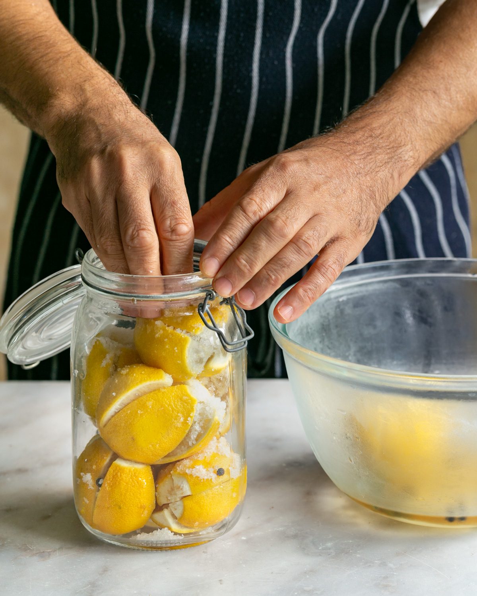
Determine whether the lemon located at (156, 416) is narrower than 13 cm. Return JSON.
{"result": true}
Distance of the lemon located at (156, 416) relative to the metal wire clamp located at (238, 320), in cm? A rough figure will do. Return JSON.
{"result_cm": 8}
